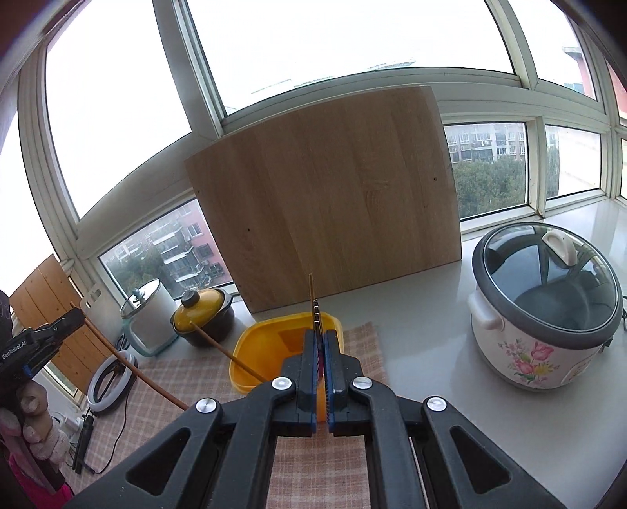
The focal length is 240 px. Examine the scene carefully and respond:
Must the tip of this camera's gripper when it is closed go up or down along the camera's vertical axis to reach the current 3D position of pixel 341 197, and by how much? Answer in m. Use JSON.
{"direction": "up", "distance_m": 0.188}

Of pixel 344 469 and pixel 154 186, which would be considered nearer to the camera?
pixel 344 469

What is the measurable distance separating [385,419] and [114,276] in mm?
1042

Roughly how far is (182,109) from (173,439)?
0.635 meters

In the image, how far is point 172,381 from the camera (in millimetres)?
466

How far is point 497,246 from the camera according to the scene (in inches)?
11.82

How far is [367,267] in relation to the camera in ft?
1.758

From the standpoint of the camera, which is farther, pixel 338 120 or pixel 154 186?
pixel 154 186

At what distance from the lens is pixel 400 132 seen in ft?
1.309

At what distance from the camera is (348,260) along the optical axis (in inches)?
20.88

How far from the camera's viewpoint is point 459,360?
0.325 metres

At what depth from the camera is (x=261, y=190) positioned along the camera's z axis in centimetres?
46.4

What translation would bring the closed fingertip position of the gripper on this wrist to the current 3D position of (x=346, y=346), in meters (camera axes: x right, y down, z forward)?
(0.056, 0.101, 0.300)

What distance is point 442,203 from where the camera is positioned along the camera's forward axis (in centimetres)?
46.1

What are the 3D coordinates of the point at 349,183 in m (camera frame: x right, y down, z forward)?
(0.067, -0.178, 0.453)

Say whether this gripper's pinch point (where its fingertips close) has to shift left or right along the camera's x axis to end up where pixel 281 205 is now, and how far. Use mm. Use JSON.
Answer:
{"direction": "left", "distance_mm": 72}

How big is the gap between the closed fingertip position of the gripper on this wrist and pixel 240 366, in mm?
210

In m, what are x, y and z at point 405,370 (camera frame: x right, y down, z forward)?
(0.145, 0.160, 0.349)

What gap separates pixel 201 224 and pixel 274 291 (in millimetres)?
294

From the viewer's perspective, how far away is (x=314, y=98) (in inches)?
16.89

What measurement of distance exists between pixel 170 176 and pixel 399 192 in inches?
20.69

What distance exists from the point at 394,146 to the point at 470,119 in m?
0.274

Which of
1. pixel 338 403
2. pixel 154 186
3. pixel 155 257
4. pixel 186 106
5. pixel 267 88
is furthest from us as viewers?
pixel 155 257

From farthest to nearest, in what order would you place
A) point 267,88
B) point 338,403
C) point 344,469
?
1. point 267,88
2. point 344,469
3. point 338,403

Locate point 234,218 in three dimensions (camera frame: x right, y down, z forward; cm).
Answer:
(-17.7, -11.7, 49.3)

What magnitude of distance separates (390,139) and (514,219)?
50.8 cm

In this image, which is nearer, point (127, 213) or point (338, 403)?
point (338, 403)
